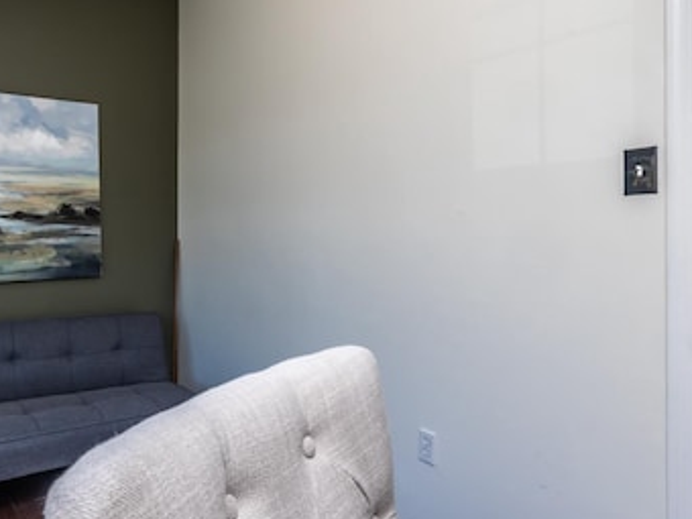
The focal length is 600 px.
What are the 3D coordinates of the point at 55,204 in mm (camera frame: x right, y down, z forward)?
(-1592, -299, 3074)

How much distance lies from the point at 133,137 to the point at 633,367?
2802 millimetres

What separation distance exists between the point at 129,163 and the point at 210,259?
76 cm

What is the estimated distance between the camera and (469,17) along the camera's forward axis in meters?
2.02

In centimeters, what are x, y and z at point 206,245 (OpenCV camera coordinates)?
(-82, -8, 335)

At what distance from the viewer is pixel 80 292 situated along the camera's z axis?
3.21 meters

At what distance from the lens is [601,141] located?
1740 mm

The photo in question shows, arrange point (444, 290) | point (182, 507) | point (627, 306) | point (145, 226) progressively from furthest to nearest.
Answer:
point (145, 226) > point (444, 290) > point (627, 306) > point (182, 507)

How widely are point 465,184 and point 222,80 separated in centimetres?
174

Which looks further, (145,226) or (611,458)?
(145,226)

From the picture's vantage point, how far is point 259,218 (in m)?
2.97

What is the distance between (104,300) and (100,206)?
0.54m

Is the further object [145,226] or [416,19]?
[145,226]

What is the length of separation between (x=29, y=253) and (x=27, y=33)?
117 cm

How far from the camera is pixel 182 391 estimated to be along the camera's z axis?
302 centimetres

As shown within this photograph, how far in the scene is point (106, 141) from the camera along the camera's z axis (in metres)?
3.26

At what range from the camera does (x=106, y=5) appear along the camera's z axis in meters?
3.21

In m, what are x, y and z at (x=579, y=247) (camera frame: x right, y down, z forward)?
(0.65, -0.04, 1.80)

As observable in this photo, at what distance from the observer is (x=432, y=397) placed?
7.15 ft

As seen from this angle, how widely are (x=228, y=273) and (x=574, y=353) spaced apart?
1.90m

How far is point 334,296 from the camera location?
8.33 feet

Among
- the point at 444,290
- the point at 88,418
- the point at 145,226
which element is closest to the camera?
the point at 444,290

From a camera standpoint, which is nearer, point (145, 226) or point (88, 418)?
point (88, 418)
